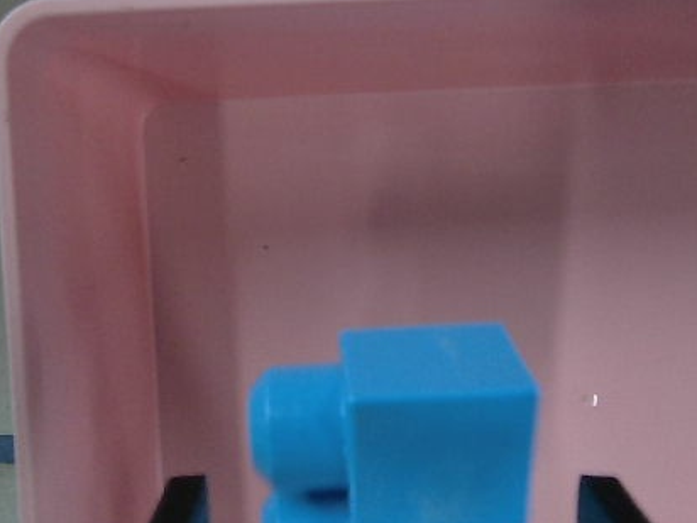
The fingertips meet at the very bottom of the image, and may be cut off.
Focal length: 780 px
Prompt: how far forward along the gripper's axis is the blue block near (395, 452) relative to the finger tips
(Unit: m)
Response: approximately 0.022 metres

